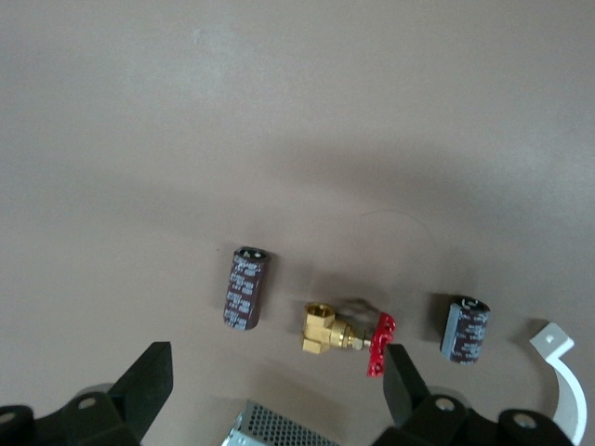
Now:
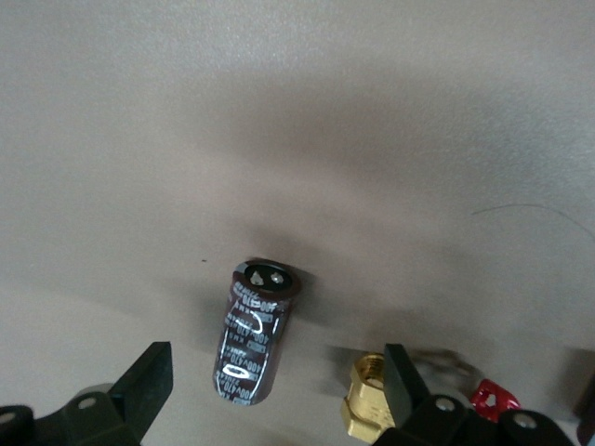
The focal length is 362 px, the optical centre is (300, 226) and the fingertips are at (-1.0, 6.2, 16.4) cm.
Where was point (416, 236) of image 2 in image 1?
[332, 229]
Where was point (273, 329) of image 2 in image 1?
[256, 281]
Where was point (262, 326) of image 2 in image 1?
[250, 278]
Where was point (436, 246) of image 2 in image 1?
[344, 235]
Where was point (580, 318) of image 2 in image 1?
[429, 274]
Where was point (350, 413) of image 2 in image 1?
[304, 336]
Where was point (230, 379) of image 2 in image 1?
[233, 313]
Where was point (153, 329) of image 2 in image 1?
[185, 294]
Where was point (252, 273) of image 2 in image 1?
[244, 252]
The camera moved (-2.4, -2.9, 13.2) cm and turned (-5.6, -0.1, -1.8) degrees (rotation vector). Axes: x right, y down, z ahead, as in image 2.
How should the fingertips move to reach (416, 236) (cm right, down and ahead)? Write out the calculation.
In image 1: (332, 229)
Lens distortion: small
Without the rotation = (332, 229) rotated by (5.6, 0.1, 1.8) degrees = (333, 195)
Parallax in x = 333 − 416 = -83 px
Pixels from centre = 333 − 300 = 33 px
Depth = (focal length × move right − pixels from centre × move ahead) ÷ parallax = (362 × (-2.4) − 33 × 13.2) ÷ (-83) = (-868.8 − 435.6) ÷ (-83) = -1304.4 ÷ (-83) = 15.7 cm
Right of the camera = (x − centre x) × depth ÷ focal length = (416 − 300) × 15.7 ÷ 362 = 5.0 cm
Down from the camera = (y − centre y) × depth ÷ focal length = (236 − 226) × 15.7 ÷ 362 = 0.4 cm
Offset = (right, down, depth) − fingertips = (5.0, 0.4, 15.7) − (-1.0, 6.2, 16.4) = (6.0, -5.8, -0.7) cm
Is that point where the fingertips would close? no
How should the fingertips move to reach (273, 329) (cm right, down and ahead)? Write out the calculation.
In image 1: (256, 281)
Lens distortion: small
Without the rotation = (256, 281) rotated by (5.6, 0.1, 1.8) degrees = (256, 244)
Parallax in y = 244 − 329 = -85 px
Pixels from centre = 244 − 226 = 18 px
Depth = (focal length × move down − pixels from centre × move ahead) ÷ parallax = (362 × (-2.9) − 18 × 13.2) ÷ (-85) = (-1049.8 − 237.6) ÷ (-85) = -1287.4 ÷ (-85) = 15.1 cm
Right of the camera = (x − centre x) × depth ÷ focal length = (273 − 300) × 15.1 ÷ 362 = -1.1 cm
Down from the camera = (y − centre y) × depth ÷ focal length = (329 − 226) × 15.1 ÷ 362 = 4.3 cm
Offset = (right, down, depth) − fingertips = (-1.1, 4.3, 15.1) − (-1.0, 6.2, 16.4) = (-0.1, -1.9, -1.3) cm
Is that point where the fingertips would close? no
